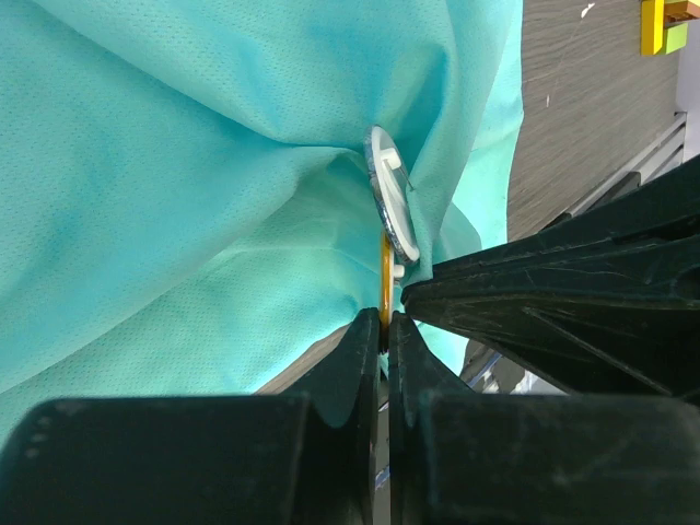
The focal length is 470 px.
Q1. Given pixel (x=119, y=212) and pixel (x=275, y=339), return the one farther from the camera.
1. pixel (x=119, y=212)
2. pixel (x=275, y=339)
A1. 2. pixel (x=275, y=339)

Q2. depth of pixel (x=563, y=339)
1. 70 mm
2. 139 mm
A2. 2. 139 mm

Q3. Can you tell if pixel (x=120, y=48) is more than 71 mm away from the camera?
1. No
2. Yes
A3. 2. Yes

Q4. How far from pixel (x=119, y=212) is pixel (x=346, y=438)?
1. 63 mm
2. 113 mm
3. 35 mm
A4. 2. 113 mm

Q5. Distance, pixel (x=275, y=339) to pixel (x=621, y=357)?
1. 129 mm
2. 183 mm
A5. 1. 129 mm

